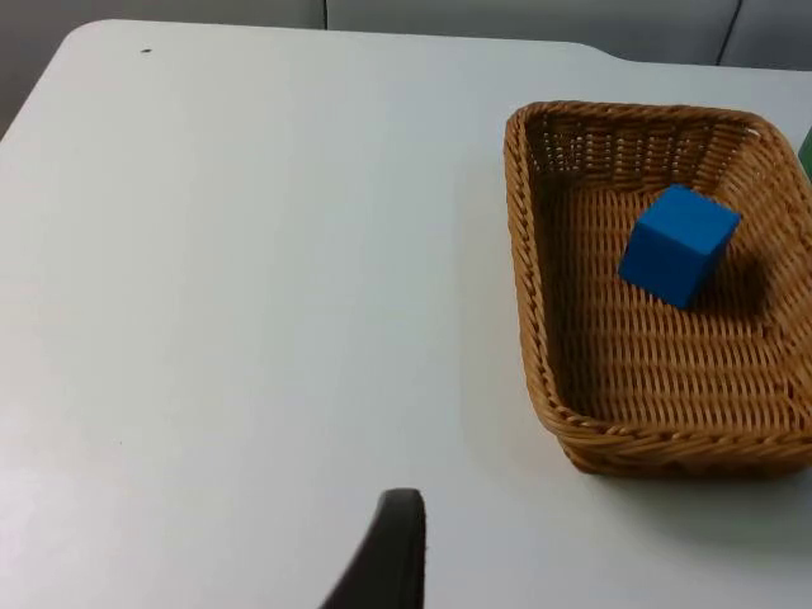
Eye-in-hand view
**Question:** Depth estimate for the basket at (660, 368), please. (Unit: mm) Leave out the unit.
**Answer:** 487

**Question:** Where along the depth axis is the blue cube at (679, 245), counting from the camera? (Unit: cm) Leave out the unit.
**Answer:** 48.7

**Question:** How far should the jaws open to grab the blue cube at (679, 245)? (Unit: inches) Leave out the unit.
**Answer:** 2.1

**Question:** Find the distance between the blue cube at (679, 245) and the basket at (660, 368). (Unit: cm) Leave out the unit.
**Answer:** 7.8

